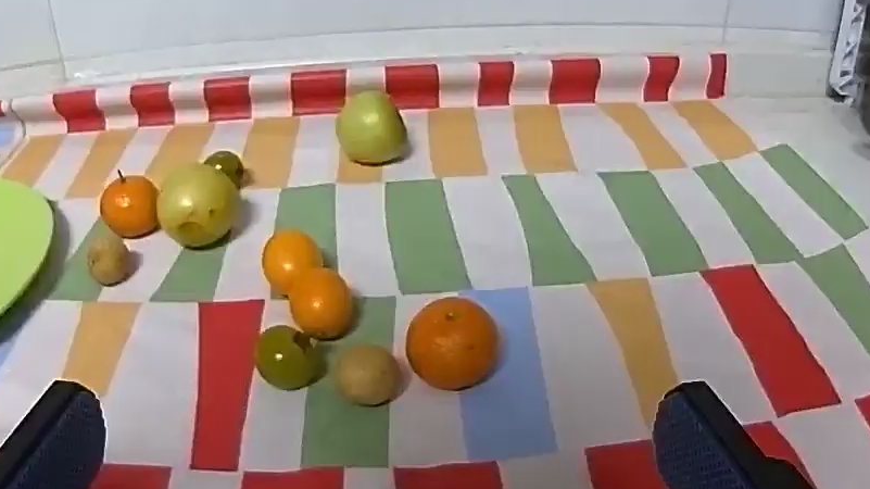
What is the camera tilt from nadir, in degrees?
about 53°
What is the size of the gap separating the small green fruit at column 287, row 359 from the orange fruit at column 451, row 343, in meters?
about 0.041 m
